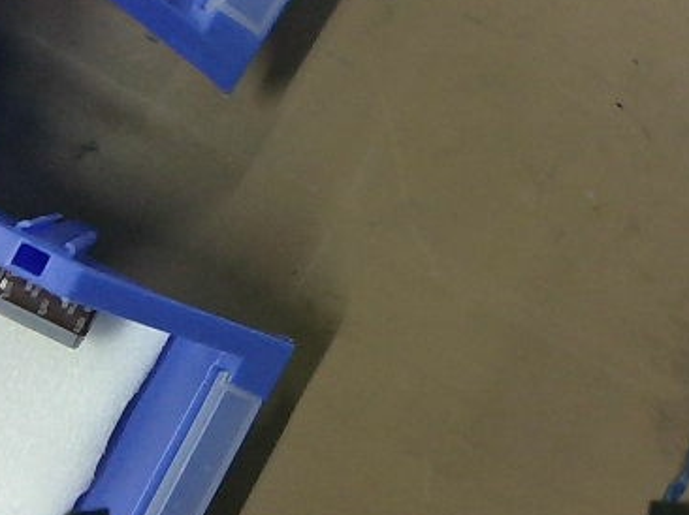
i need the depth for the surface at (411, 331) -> 447 mm, roughly.
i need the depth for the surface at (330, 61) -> 427 mm, roughly.
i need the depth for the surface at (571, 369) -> 463 mm, roughly.
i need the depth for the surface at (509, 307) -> 454 mm, roughly.
